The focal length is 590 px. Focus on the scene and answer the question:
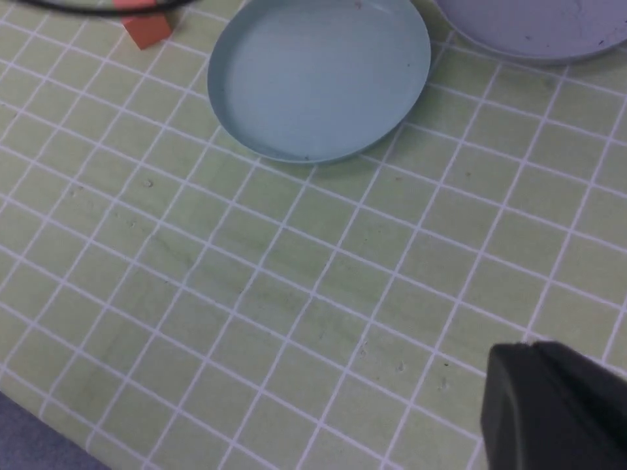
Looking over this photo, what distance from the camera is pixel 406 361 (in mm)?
408

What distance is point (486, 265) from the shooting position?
425 mm

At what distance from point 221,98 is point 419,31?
0.174 meters

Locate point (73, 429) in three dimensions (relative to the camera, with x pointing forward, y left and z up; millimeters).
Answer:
(427, 176, -142)

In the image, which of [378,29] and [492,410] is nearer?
[492,410]

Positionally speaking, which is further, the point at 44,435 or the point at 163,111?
the point at 44,435

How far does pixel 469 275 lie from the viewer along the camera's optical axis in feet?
1.390

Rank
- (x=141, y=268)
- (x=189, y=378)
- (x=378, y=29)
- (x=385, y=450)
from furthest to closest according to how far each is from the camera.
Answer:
(x=378, y=29), (x=141, y=268), (x=189, y=378), (x=385, y=450)

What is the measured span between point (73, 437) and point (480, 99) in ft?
1.318

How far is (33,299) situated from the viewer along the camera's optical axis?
47.4cm

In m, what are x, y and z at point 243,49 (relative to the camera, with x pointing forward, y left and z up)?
(0.533, 0.063, 0.166)

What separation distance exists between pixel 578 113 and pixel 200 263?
0.309 meters

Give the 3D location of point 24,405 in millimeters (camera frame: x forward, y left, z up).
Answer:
(442, 219, -129)

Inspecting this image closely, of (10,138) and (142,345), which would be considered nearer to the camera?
(142,345)

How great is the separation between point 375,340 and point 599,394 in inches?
12.91

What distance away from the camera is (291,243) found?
456mm

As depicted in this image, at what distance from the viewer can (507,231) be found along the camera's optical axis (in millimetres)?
431

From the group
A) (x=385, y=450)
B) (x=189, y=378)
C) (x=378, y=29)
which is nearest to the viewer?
(x=385, y=450)

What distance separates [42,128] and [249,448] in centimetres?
35.0

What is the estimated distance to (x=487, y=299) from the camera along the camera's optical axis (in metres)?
0.415

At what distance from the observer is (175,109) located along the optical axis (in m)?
0.524

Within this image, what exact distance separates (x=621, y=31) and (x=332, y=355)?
335 millimetres

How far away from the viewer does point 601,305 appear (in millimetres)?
402
